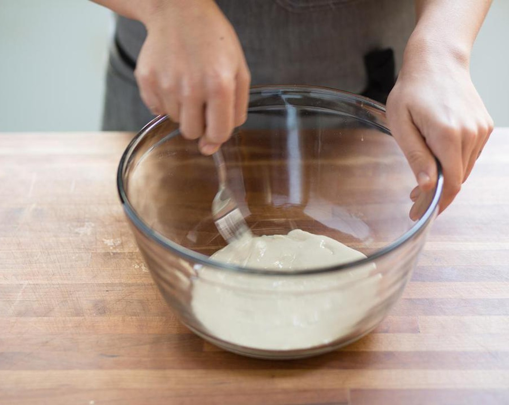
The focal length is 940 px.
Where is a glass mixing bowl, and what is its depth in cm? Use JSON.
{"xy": [280, 195], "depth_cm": 81.1}
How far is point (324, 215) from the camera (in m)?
0.80
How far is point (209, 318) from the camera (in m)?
0.64
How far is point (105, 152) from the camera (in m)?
0.87
